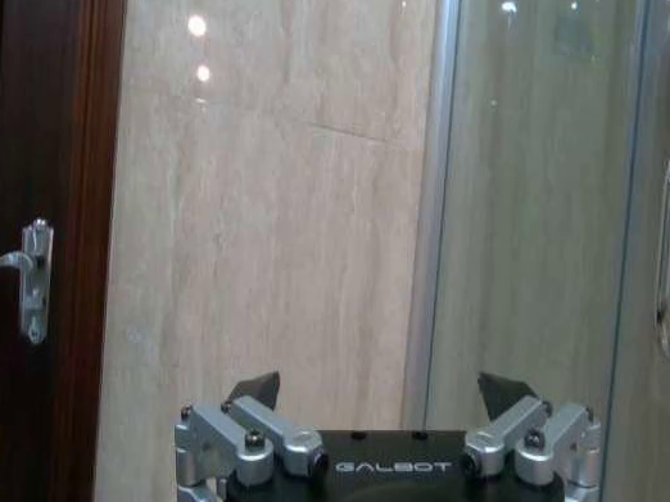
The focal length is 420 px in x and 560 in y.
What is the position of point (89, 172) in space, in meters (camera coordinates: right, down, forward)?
(-0.351, -0.085, 0.616)

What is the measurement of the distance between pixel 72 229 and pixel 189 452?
0.572 m

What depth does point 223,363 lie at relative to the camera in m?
0.702

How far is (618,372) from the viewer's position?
418mm

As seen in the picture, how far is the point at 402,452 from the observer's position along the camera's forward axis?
13.8 cm

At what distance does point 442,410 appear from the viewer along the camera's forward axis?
0.769m

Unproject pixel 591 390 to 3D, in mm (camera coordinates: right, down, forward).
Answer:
(287, 117, 450)

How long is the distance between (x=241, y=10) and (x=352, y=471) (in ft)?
2.184

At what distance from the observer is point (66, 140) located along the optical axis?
623mm

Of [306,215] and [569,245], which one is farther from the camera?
[306,215]

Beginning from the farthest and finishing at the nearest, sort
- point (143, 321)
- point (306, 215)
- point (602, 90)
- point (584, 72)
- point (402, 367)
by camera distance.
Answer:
point (402, 367)
point (306, 215)
point (143, 321)
point (584, 72)
point (602, 90)

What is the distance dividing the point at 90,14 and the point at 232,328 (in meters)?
0.401

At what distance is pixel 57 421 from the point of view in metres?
0.627

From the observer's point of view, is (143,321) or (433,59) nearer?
(143,321)

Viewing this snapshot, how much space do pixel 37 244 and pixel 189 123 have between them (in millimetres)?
289

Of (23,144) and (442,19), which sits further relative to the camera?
(442,19)

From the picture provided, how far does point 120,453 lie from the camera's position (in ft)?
2.184

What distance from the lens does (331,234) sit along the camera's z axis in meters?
0.744

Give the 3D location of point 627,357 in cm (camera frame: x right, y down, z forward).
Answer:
(30.2, 8.2, 41.2)

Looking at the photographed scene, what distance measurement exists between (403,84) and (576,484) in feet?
2.251

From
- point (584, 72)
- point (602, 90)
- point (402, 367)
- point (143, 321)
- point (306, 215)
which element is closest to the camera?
point (602, 90)

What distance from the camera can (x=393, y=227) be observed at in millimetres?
778

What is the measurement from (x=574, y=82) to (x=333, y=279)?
437 millimetres
